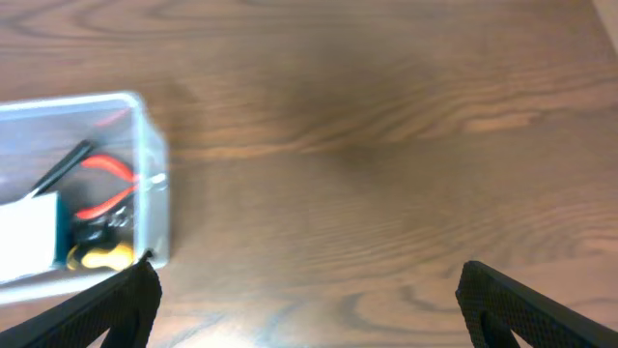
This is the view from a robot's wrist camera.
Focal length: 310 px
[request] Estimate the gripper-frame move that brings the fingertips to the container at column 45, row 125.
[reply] Left by 28.7 centimetres, down by 2.3 centimetres, forward by 25.7 centimetres
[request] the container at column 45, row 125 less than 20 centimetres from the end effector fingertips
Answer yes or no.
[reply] No
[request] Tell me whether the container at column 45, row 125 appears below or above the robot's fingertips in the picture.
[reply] Above
